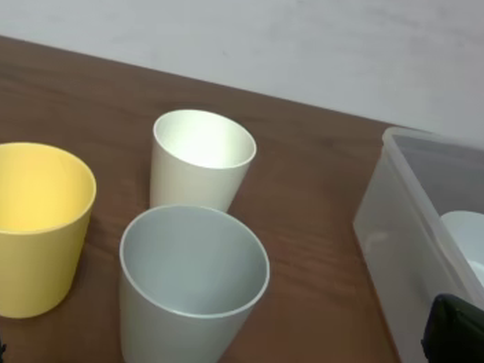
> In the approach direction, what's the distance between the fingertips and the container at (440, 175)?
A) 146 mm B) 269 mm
B) 269 mm
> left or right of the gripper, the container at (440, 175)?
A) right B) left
A) right
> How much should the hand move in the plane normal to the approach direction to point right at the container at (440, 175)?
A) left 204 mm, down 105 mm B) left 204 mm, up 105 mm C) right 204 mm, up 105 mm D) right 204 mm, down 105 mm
D) right 204 mm, down 105 mm
